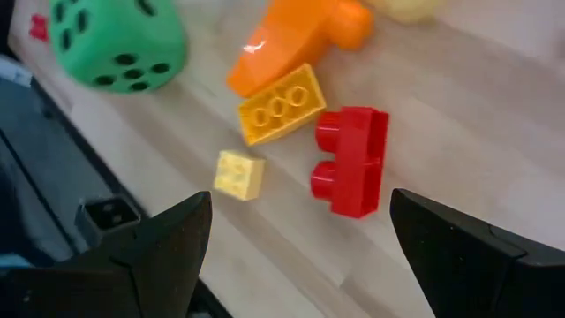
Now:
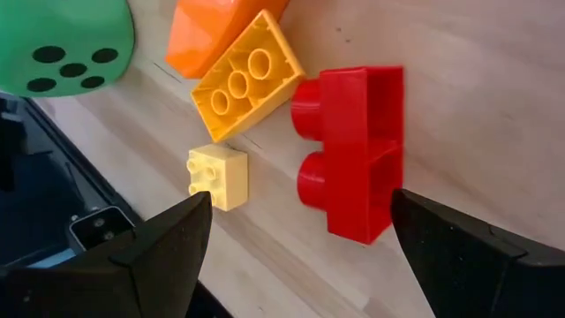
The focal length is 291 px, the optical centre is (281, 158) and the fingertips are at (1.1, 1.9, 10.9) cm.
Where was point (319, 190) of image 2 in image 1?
[328, 187]
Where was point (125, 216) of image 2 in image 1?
[131, 207]
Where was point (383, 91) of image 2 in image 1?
[377, 126]
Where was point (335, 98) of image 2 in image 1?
[350, 124]
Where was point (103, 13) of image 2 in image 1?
[170, 37]
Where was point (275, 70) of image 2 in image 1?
[307, 102]
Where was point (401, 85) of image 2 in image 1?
[386, 125]
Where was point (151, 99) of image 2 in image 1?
[185, 107]
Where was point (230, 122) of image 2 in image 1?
[263, 132]
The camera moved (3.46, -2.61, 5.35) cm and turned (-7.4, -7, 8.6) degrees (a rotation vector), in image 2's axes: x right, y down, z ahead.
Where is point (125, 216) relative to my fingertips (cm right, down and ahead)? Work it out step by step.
Same point in image 1: (131, 207)
Lens distortion: small
With the camera's turn undone = (131, 207) rotated by (7.4, 7, -8.6) degrees = (181, 185)
Shift in x = 181 − 125 = 56 px
Pixels from centre = 181 − 281 = -100 px
Depth = (focal length × move right − pixels from centre × move ahead) ÷ shift = (291 × 3.46 − (-100) × 5.35) ÷ 56 = (1006.86 − (-535)) ÷ 56 = 1541.86 ÷ 56 = 27.5 cm
Right of the camera ≈ -14.9 cm
Down from the camera ≈ 5.6 cm
Offset = (right, down, depth) − fingertips = (-14.9, 5.6, 27.5) − (1.1, 1.9, 10.9) = (-16.0, 3.7, 16.6) cm
If I closed now, would that point be between the fingertips? no
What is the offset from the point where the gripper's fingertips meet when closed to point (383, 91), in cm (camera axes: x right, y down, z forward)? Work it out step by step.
Same point in image 1: (377, 126)
Lens distortion: small
With the camera's turn undone = (377, 126) rotated by (7.4, 7, -8.6) degrees = (412, 67)
Shift in x = 412 − 383 = 29 px
Pixels from centre = 412 − 281 = 131 px
Depth = (focal length × move right − pixels from centre × move ahead) ÷ shift = (291 × 3.46 − 131 × 5.35) ÷ 29 = (1006.86 − 700.85) ÷ 29 = 306.01 ÷ 29 = 10.6 cm
Right of the camera = (x − centre x) × depth ÷ focal length = (383 − 281) × 10.6 ÷ 291 = 3.7 cm
Down from the camera = (y − centre y) × depth ÷ focal length = (91 − 158) × 10.6 ÷ 291 = -2.4 cm
Offset = (right, down, depth) − fingertips = (3.7, -2.4, 10.6) − (1.1, 1.9, 10.9) = (2.6, -4.3, -0.3) cm
If I closed now, would that point be between the fingertips? no
